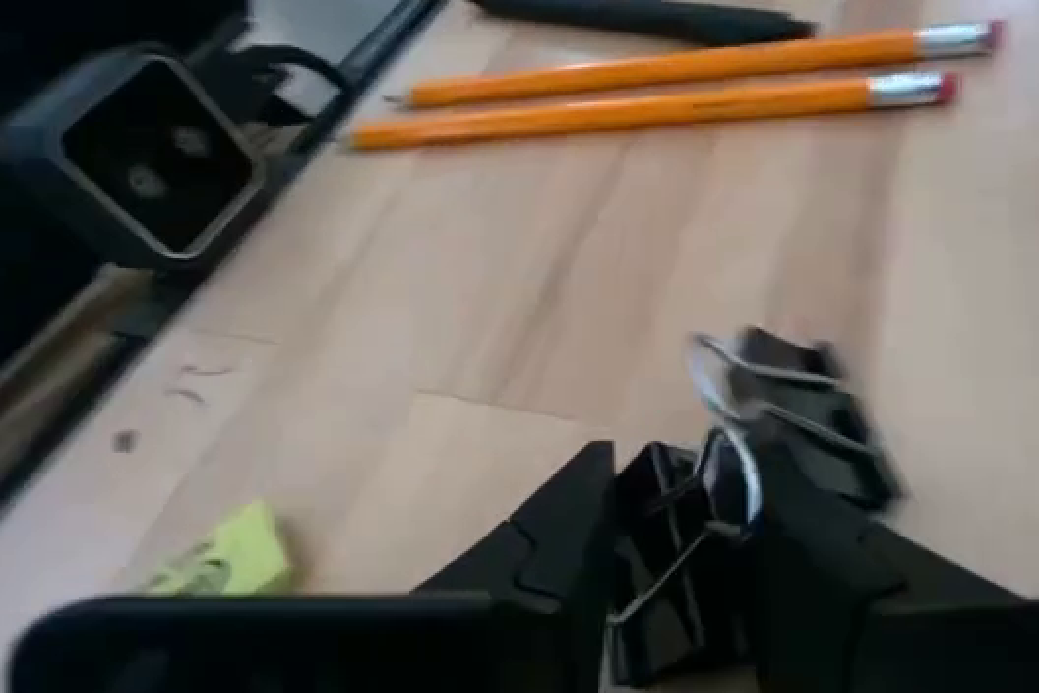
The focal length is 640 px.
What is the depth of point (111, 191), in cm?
16.1
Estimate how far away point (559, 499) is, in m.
0.081
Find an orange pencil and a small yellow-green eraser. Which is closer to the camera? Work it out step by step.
Orange pencil: pixel (945, 40), depth: about 16.6 cm
Small yellow-green eraser: pixel (237, 564), depth: about 12.1 cm
Comparison: 12.1 < 16.6
Closer: small yellow-green eraser
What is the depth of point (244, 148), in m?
0.192
